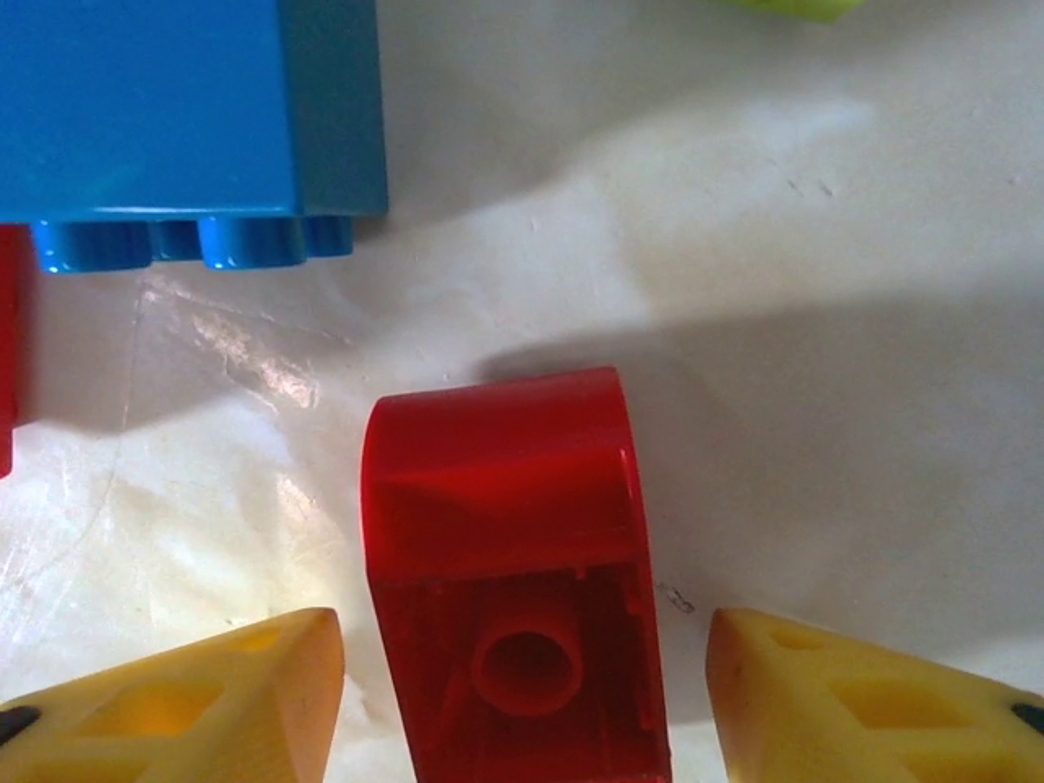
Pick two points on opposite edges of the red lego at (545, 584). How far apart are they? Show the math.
Real size ≈ 3.2 cm
Edges: (376, 604), (650, 573)
Size in pixels = √((650 - 376)² + (604 - 573)²) = 276 px
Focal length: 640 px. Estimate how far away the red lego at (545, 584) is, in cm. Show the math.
Depth = focal length × real size / size in pixels = 640 × 3.2 / 276 = 7.4 cm
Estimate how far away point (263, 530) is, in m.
0.10
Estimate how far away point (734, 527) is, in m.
0.09
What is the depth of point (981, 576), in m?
0.09
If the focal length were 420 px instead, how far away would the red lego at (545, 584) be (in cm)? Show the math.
Depth = focal length × real size / size in pixels = 420 × 3.2 / 276 = 4.9 cm
